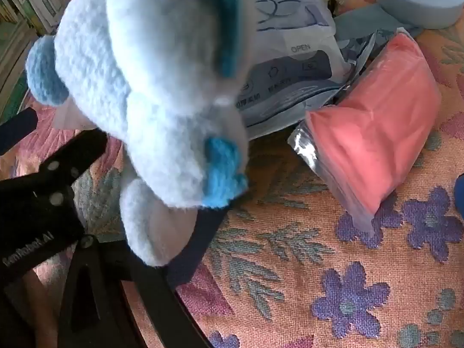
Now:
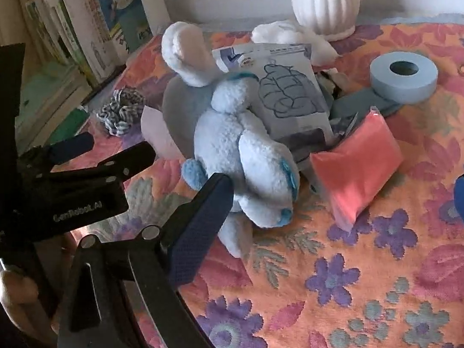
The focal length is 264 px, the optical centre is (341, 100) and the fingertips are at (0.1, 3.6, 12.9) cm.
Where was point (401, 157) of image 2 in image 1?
[441, 107]
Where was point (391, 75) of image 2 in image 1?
out of view
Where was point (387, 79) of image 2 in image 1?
out of view
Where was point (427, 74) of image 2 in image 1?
out of view
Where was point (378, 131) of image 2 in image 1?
[414, 67]
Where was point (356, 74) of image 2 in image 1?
out of view
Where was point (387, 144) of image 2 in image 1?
[426, 88]
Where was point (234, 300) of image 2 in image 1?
[213, 334]
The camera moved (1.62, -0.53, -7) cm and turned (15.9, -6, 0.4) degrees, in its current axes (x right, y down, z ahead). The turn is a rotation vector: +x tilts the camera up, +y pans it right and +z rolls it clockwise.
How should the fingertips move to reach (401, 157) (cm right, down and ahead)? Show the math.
Same point in image 1: (441, 107)
Lens distortion: small
Corrected for the turn = (441, 107) rotated by (-15.9, 6, -0.4) degrees = (480, 184)
Shift in x = 480 − 401 = 79 px
Pixels from centre = 480 − 341 = 139 px
Depth = (focal length × move right − pixels from centre × move ahead) ÷ shift = (264 × 1.62 − 139 × (-7)) ÷ 79 = (427.68 − (-973)) ÷ 79 = 1400.68 ÷ 79 = 17.7 cm
Right of the camera ≈ 4.2 cm
Down from the camera ≈ 4.0 cm
Offset = (right, down, depth) − fingertips = (4.2, 4.0, 17.7) − (0.1, 3.6, 12.9) = (4.1, 0.4, 4.8) cm
Would the fingertips close on that exact spot? no
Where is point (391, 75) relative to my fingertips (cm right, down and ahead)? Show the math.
Same point in image 1: out of view, so can't triangulate
Estimated depth ≈ 24.3 cm
Right of the camera = (x − centre x) × depth ÷ focal length = (391 − 341) × 24.3 ÷ 264 = 4.6 cm
Down from the camera = (y − centre y) × depth ÷ focal length = (75 − 100) × 24.3 ÷ 264 = -2.3 cm
Offset = (right, down, depth) − fingertips = (4.6, -2.3, 24.3) − (0.1, 3.6, 12.9) = (4.5, -5.9, 11.4) cm
Would the fingertips close on that exact spot? no
